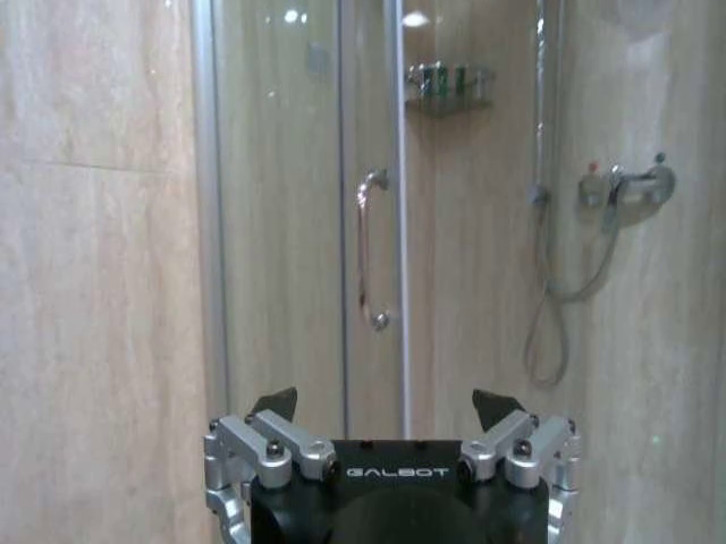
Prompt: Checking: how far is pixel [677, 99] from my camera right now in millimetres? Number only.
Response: 848

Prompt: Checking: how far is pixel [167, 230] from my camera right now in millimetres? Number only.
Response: 674

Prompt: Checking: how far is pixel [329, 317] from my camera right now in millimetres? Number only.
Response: 499

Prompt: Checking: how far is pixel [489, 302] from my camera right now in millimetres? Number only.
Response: 1186

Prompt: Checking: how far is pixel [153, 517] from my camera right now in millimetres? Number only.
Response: 680

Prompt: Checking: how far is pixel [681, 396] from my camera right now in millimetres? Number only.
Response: 867

